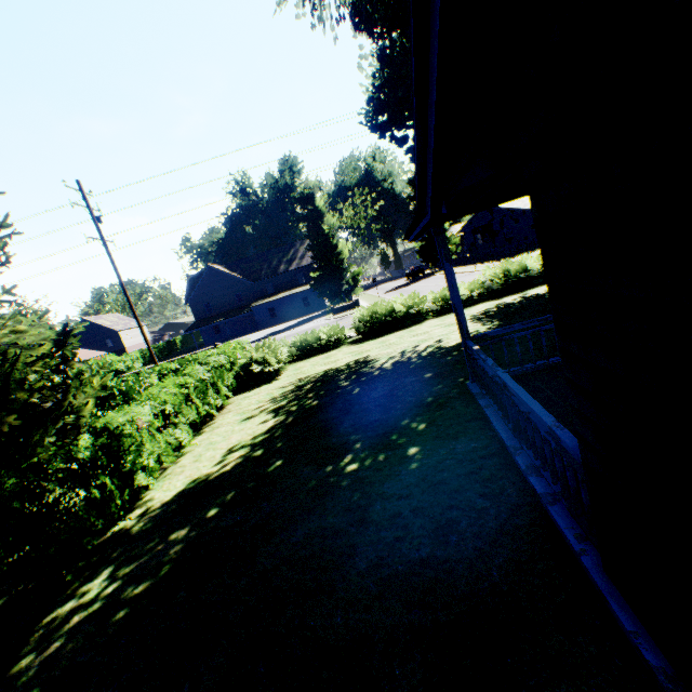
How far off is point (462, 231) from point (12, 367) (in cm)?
5249

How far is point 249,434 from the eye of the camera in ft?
30.8

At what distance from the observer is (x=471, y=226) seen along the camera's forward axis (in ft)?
158

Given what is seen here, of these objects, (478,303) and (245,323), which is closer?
(478,303)

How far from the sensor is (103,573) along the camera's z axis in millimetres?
5371

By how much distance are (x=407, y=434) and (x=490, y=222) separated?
46061 millimetres

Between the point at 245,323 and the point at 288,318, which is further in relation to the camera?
the point at 245,323

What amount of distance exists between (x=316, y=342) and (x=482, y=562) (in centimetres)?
1464

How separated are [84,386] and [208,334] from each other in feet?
162

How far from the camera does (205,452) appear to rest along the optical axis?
9.05 m

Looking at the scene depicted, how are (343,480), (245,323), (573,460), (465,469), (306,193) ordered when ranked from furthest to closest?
(245,323) → (306,193) → (343,480) → (465,469) → (573,460)

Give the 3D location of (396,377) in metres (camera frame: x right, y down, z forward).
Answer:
(1.47, 0.93, 10.13)

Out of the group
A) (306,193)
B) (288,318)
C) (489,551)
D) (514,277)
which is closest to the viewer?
(489,551)

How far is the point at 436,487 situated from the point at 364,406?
3.95 metres

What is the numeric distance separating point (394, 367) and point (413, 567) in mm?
7732

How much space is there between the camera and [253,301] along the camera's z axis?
53438 millimetres

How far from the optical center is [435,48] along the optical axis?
1.72m

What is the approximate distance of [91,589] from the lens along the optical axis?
5082 millimetres

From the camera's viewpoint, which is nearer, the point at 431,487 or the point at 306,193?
the point at 431,487

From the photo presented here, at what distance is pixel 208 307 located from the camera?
5366cm

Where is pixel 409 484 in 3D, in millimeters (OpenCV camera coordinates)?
(943, 2071, 5156)

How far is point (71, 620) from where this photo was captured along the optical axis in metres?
4.60

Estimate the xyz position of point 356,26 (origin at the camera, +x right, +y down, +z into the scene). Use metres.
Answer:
(0.42, -13.10, 14.19)
